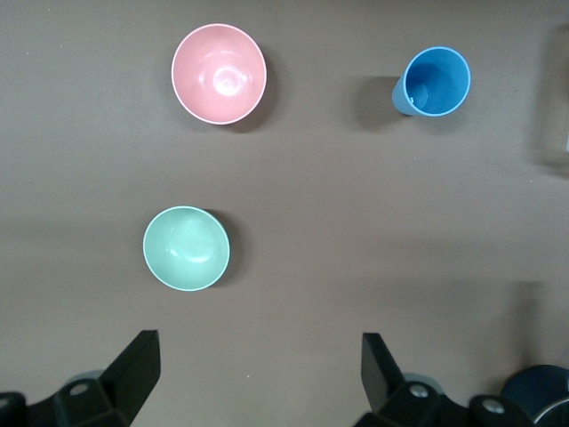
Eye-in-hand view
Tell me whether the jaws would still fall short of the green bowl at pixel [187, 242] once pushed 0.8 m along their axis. No.
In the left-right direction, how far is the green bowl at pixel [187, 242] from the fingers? Left by 0.154 m.
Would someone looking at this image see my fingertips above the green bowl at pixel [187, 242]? No.
